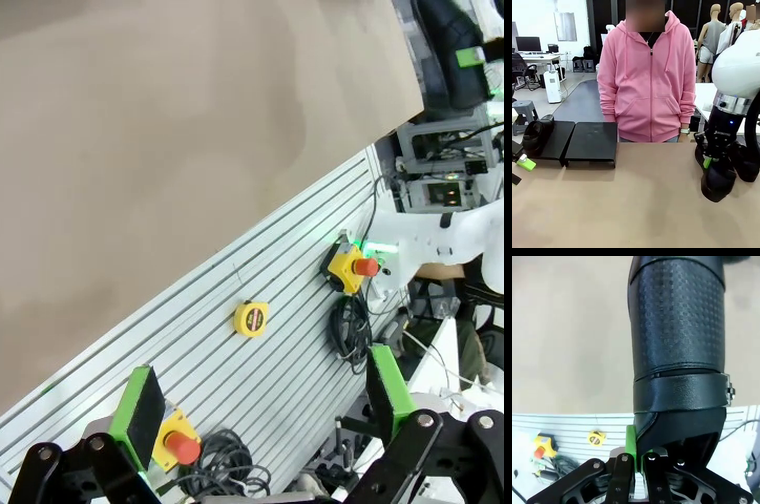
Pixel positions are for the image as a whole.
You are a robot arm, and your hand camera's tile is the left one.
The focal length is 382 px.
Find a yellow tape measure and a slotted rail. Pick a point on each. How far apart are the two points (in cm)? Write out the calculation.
Yellow tape measure: pixel (253, 318), depth ≈ 63.7 cm
Slotted rail: pixel (267, 273), depth ≈ 68.2 cm
Difference across the image ≈ 7.8 cm
Depth difference = 68.2 - 63.7 = 4.5 cm
Distance = √(difference across the image² + depth difference²) = √(7.8² + 4.5²) = 9.0 cm
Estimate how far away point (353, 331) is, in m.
0.84
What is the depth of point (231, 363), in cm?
63.5
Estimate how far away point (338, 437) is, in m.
0.70
